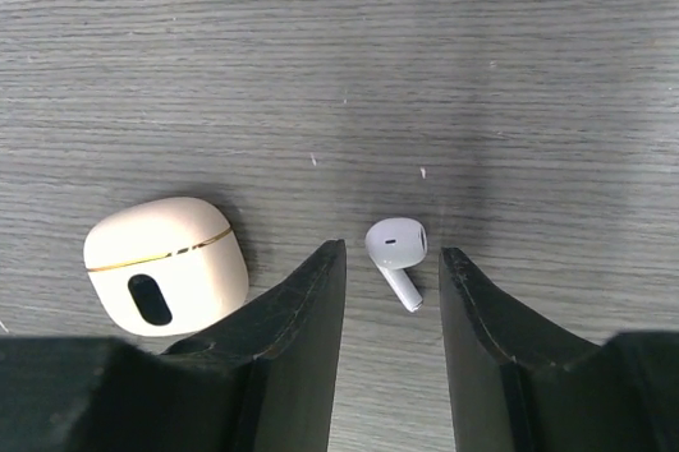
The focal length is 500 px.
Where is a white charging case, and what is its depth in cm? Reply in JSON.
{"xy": [165, 266], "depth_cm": 15.0}
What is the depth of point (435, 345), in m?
0.163
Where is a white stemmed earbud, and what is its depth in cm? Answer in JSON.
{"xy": [395, 240], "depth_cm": 14.3}
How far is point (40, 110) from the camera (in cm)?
17.3
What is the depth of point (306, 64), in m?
0.146
